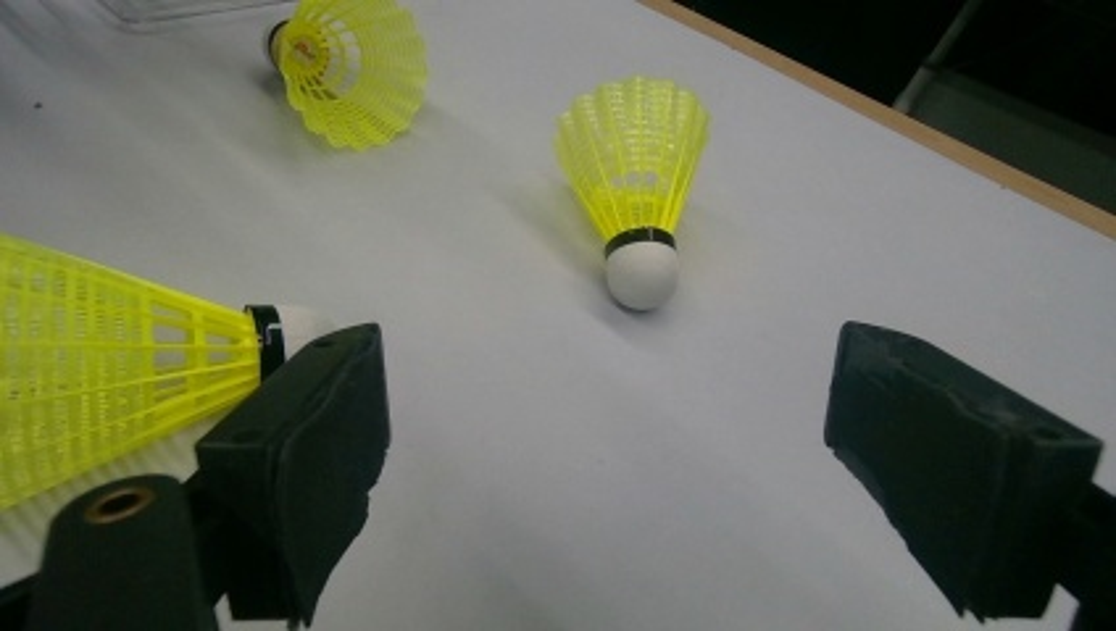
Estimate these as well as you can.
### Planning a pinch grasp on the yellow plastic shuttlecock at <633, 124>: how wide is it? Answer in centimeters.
about 4.6cm

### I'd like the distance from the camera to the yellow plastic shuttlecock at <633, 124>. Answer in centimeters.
about 21.1cm

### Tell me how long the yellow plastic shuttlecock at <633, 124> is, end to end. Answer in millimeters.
about 70mm

